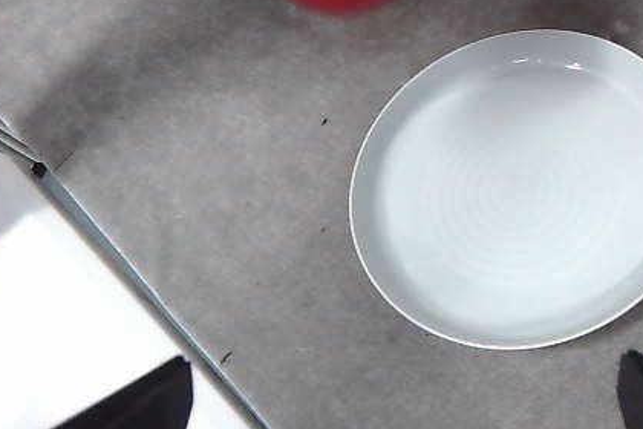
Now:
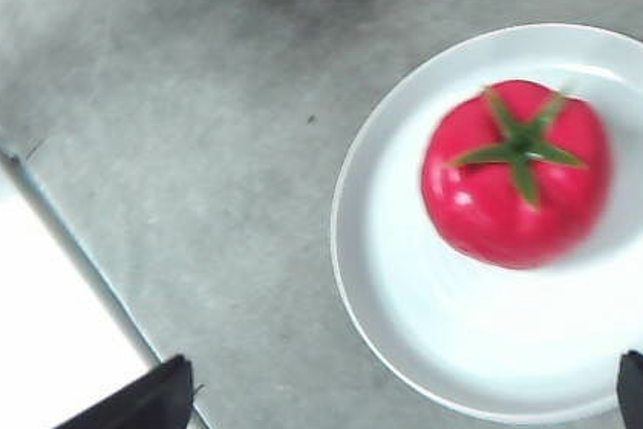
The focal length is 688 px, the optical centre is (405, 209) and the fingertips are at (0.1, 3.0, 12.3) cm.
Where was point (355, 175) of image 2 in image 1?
[368, 164]
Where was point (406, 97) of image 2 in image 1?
[411, 96]
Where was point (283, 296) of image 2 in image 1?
[303, 271]
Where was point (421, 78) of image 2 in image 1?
[423, 80]
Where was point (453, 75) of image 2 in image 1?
[451, 76]
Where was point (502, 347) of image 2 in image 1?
[501, 296]
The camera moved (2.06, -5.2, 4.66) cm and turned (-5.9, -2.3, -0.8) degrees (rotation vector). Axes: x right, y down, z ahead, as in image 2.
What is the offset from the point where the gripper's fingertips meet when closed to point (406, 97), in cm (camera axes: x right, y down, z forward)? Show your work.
Match in image 1: (411, 96)
Lens distortion: small
Without the rotation = (411, 96) rotated by (5.9, 2.3, 0.8) degrees = (441, 22)
Disparity in y = 22 − 97 = -75 px
Pixels from centre = 22 − 209 = -187 px
Depth = (focal length × move down − pixels from centre × move ahead) / disparity = (688 × (-5.2) − (-187) × 4.66) / (-75) = (-3577.6 − (-871.42)) / (-75) = -2706.18 / (-75) = 36.1 cm
Right of the camera = (x − centre x) × depth / focal length = (406 − 405) × 36.1 / 688 = 0.1 cm
Down from the camera = (y − centre y) × depth / focal length = (97 − 209) × 36.1 / 688 = -5.9 cm
Offset = (right, down, depth) − fingertips = (0.1, -5.9, 36.1) − (0.1, 3.0, 12.3) = (0.0, -8.9, 23.8) cm
Is that point where the fingertips would close? no
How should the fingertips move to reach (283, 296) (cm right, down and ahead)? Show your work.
Match in image 1: (303, 271)
Lens distortion: small
Without the rotation = (303, 271) rotated by (5.9, 2.3, 0.8) degrees = (331, 199)
Disparity in y = 199 − 296 = -97 px
Pixels from centre = 199 − 209 = -10 px
Depth = (focal length × move down − pixels from centre × move ahead) / disparity = (688 × (-5.2) − (-10) × 4.66) / (-97) = (-3577.6 − (-46.6)) / (-97) = -3531 / (-97) = 36.4 cm
Right of the camera = (x − centre x) × depth / focal length = (283 − 405) × 36.4 / 688 = -6.5 cm
Down from the camera = (y − centre y) × depth / focal length = (296 − 209) × 36.4 / 688 = 4.6 cm
Offset = (right, down, depth) − fingertips = (-6.5, 4.6, 36.4) − (0.1, 3.0, 12.3) = (-6.6, 1.6, 24.1) cm
Is that point where the fingertips would close? no
